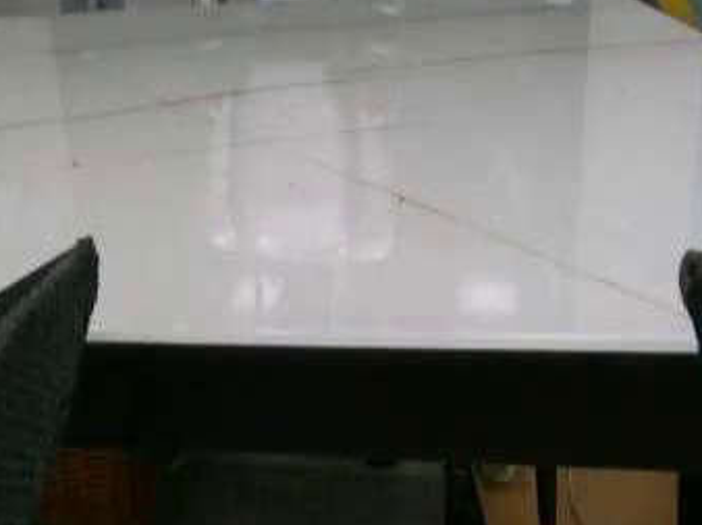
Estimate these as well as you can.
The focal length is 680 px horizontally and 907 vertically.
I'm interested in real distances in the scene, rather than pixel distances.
* **the spot at pixel (13,61) to the spot at pixel (528,297) dist:** 590mm
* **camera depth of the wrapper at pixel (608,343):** not in the image
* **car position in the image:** can't see any car
* **the spot at pixel (673,79) z-depth:** 436mm
* **table (x, y):** (281,167)
